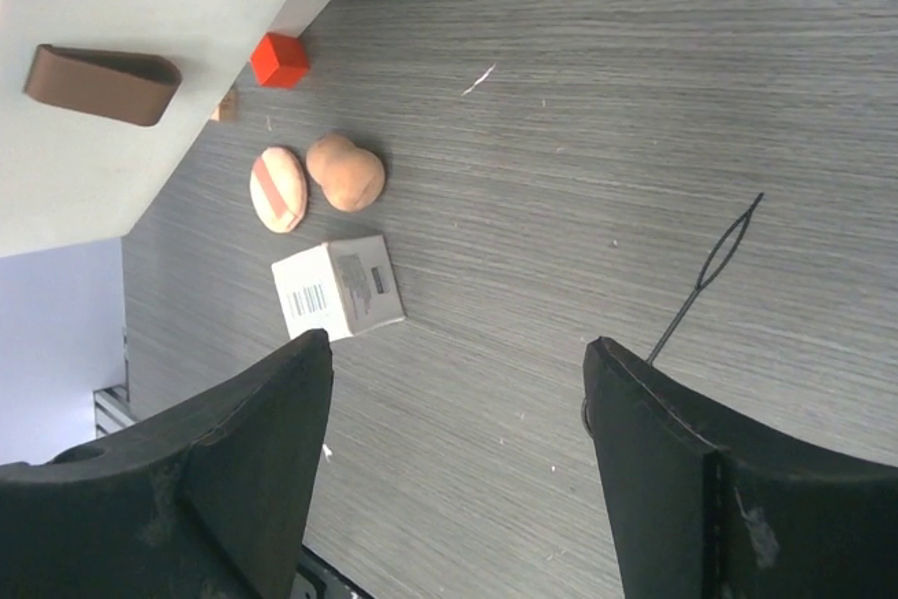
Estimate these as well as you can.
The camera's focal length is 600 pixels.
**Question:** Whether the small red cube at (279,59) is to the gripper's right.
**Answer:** No.

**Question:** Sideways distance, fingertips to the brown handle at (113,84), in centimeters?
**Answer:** Left 9.8 centimeters.

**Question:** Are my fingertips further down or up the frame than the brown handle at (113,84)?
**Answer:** Down.

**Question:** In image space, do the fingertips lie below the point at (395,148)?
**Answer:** Yes.

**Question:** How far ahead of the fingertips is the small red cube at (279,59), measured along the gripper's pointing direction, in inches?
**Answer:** 10.5 inches.

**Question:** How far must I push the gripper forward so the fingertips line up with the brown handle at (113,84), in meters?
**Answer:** 0.068 meters.

